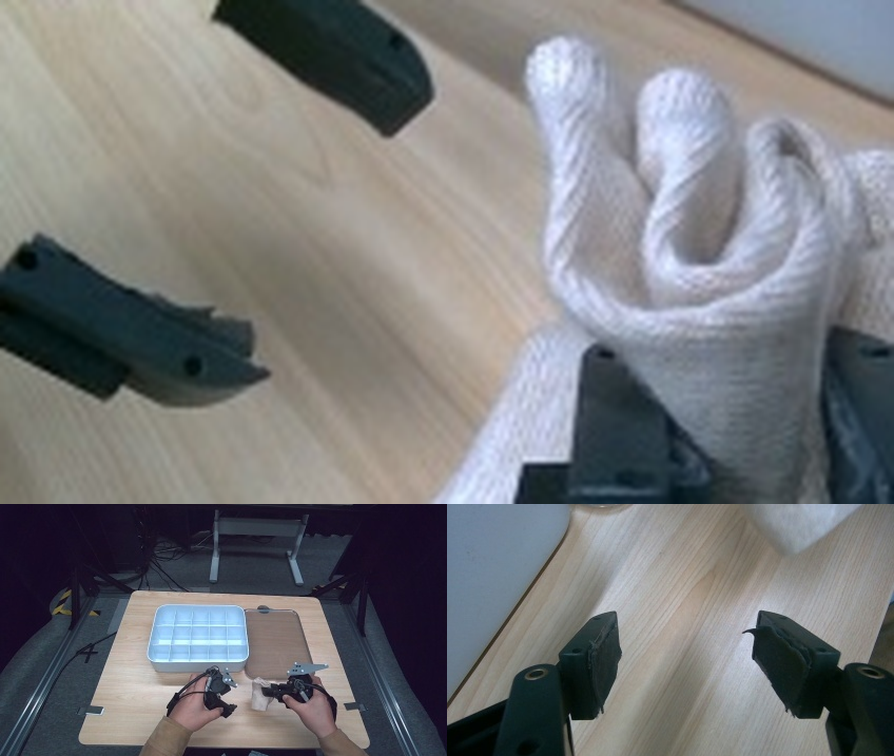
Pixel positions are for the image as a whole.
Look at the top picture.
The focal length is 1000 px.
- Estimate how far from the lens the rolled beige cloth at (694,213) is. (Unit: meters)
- Approximately 0.084 m.
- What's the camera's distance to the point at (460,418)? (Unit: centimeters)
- Approximately 21.6 cm.
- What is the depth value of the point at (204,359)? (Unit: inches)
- Approximately 6.5 in.
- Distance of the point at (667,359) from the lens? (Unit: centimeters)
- Approximately 8.0 cm.
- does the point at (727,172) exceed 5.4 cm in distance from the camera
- Yes.
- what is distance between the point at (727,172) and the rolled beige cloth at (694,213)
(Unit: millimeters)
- Approximately 5 mm.
